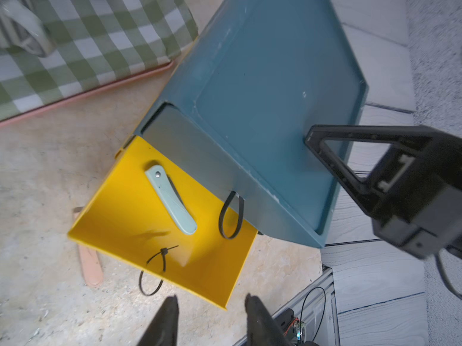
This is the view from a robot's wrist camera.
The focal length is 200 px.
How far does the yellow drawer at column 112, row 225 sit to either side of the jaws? Left 105 millimetres.
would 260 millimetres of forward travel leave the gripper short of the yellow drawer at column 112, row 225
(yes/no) No.
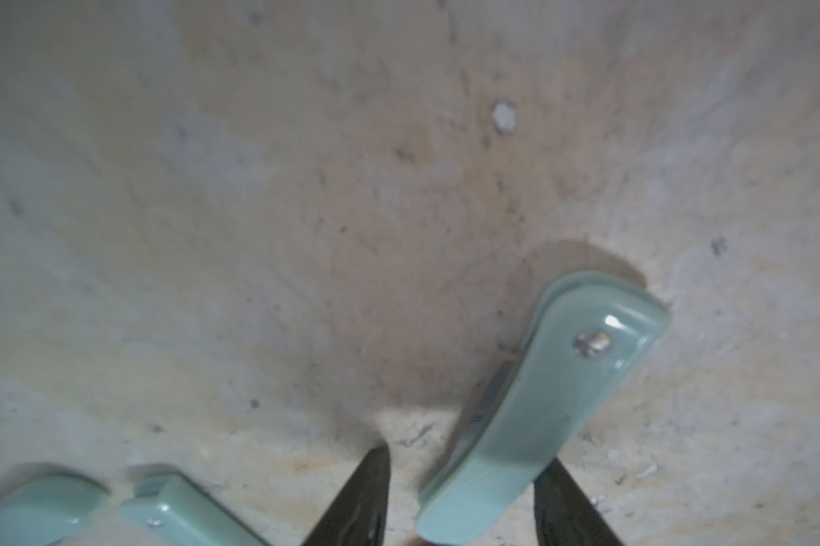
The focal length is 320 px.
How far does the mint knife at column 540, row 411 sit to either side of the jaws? Right 20 millimetres.
